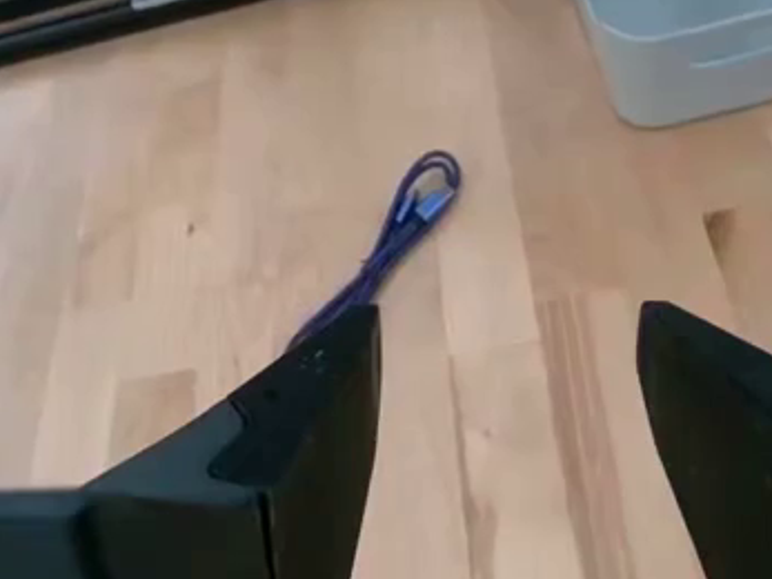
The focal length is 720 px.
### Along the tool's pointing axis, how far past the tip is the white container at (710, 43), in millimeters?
Something like 258 mm.

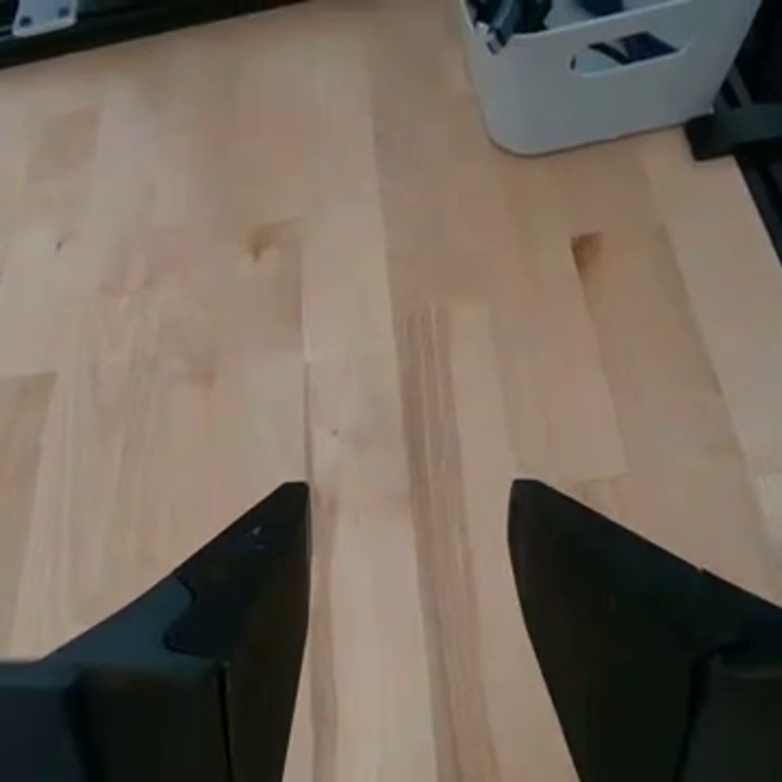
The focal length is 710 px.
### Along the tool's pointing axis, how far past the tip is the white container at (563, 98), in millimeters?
Something like 286 mm.

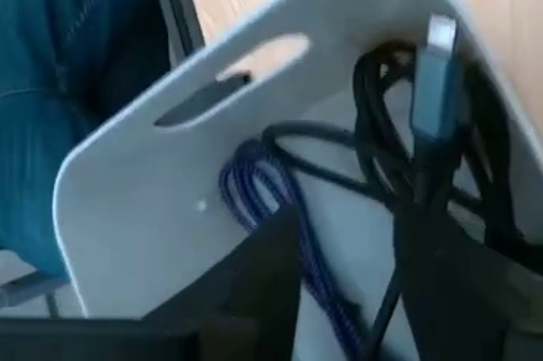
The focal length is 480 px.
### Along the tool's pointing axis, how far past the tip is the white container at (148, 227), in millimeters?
Something like 50 mm.

